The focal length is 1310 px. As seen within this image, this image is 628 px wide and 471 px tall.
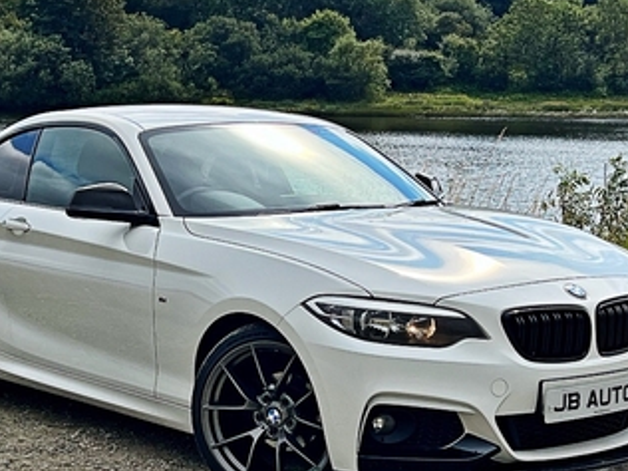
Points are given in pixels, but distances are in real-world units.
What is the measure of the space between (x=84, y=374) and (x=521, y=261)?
221cm

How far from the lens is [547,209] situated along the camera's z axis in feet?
46.3

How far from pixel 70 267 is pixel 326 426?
1.83 meters

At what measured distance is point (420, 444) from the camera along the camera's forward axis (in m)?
4.99

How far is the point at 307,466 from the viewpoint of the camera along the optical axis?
17.2ft

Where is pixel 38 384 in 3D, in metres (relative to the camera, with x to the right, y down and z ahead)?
(-1.38, 0.75, 6.56)

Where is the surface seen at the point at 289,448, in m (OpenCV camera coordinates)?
(-0.10, 0.85, 5.23)

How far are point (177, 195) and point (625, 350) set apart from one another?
209 cm

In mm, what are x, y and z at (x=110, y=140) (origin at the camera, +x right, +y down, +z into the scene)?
(-990, -463, 6383)

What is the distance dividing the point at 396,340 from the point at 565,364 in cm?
67

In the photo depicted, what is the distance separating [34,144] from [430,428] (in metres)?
2.96

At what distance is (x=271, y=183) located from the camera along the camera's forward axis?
6174 millimetres

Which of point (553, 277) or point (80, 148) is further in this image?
point (80, 148)

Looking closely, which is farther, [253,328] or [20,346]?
[20,346]

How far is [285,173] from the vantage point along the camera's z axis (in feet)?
20.6

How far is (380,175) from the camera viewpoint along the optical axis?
669 centimetres

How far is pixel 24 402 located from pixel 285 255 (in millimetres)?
2647

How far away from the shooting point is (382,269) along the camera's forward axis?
5.09 metres

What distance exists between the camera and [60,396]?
682 centimetres

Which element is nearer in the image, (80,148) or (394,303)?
(394,303)

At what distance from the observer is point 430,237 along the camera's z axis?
5557 millimetres
